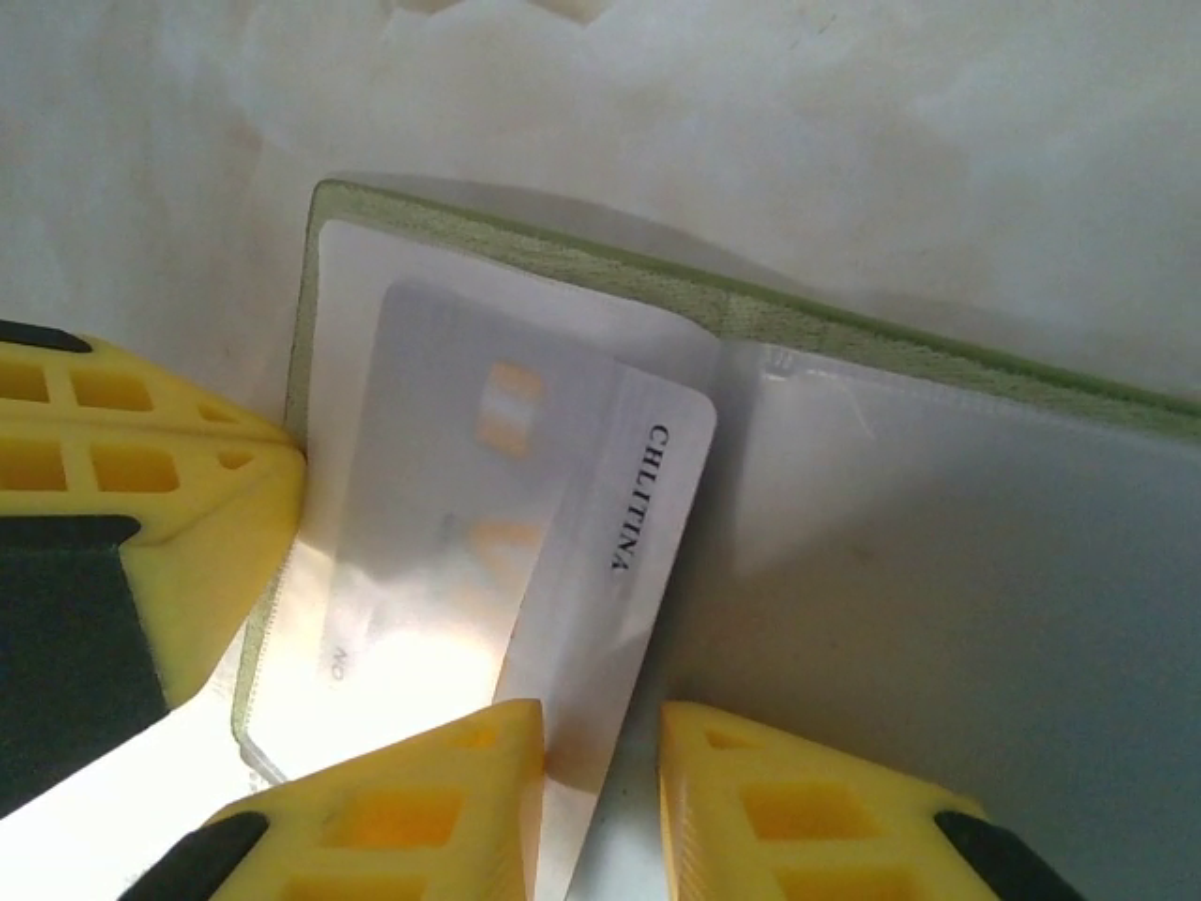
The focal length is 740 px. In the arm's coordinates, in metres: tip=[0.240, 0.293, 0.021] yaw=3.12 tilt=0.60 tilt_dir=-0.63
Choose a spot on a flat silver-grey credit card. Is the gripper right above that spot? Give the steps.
Flat silver-grey credit card: at (535, 526)
Where the gripper would land: (610, 733)
Error right in the image ~ -0.013 m
Error up in the image ~ 0.026 m
Image right, in the arm's axes = (cos(yaw), sin(yaw)) = (cos(3.12), sin(3.12)) = (-1.000, 0.022)
Image up, in the arm's axes = (-sin(yaw), cos(yaw)) = (-0.022, -1.000)
Move = error right * image right + error up * image up = -0.013 * (-1.000, 0.022) + 0.026 * (-0.022, -1.000) = (0.012, -0.026) m
New position = tip + move = (0.240, 0.293) + (0.012, -0.026) = (0.252, 0.267) m
Distance to move = sqrt(0.012**2 + (-0.026)**2) = 0.029 m
Lined up (within 0.02 m)? 0.029 >= 0.02, so no
